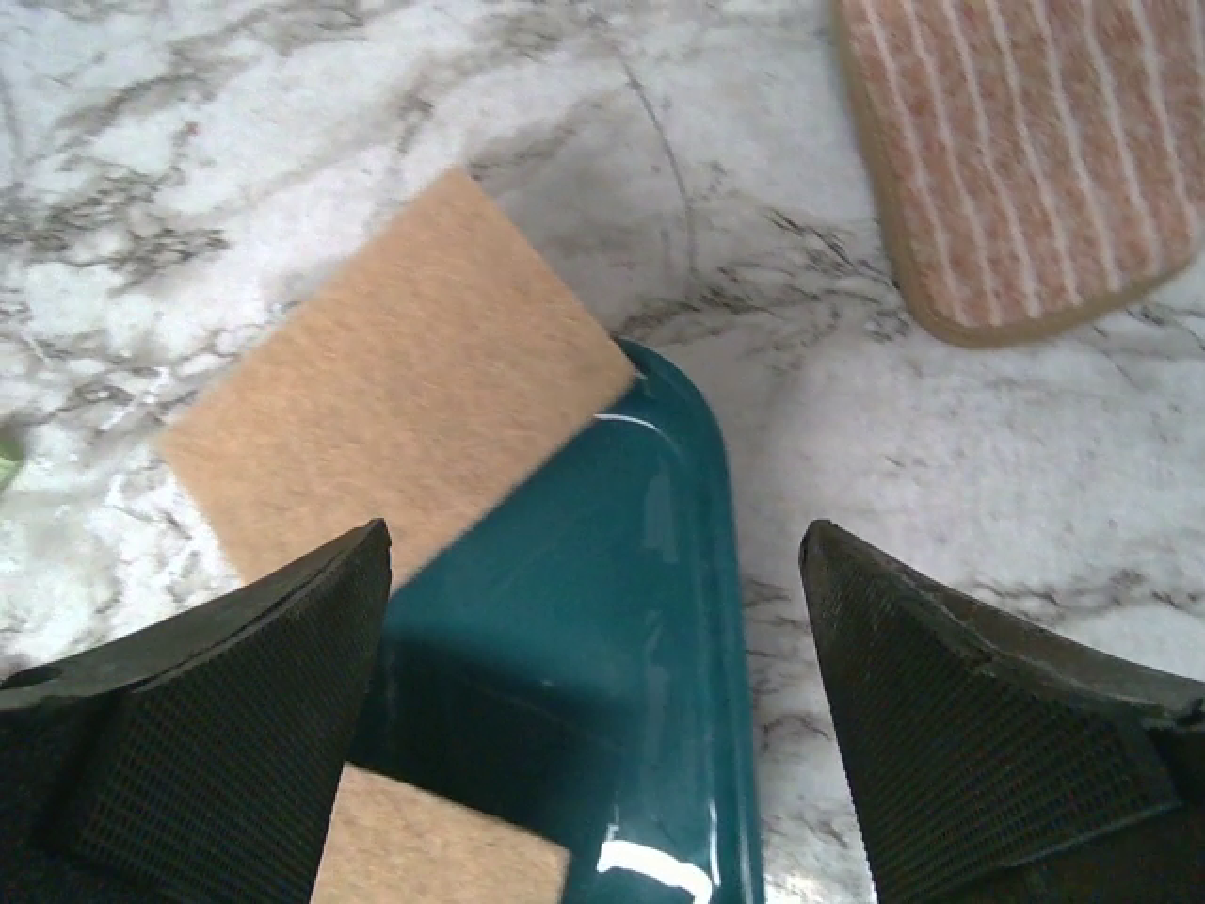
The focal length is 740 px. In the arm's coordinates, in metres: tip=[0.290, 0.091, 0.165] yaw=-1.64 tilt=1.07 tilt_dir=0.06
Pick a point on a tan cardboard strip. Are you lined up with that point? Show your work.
Tan cardboard strip: at (445, 362)
Spot straight below the gripper: (677, 567)
Gap right in the image ≈ -0.066 m
Gap up in the image ≈ 0.065 m
Image right, in the arm's axes = (cos(yaw), sin(yaw)) = (cos(-1.64), sin(-1.64)) = (-0.069, -0.998)
Image up, in the arm's axes = (-sin(yaw), cos(yaw)) = (0.998, -0.069)
Move = gap right × image right + gap up × image up = -0.066 × (-0.069, -0.998) + 0.065 × (0.998, -0.069) = (0.069, 0.061) m
New position = tip + move = (0.290, 0.091) + (0.069, 0.061) = (0.359, 0.152) m
Length of the move = √(0.069² + 0.061²) = 0.092 m
Lined up (within 0.02 m)? 0.092 ≥ 0.02, so no
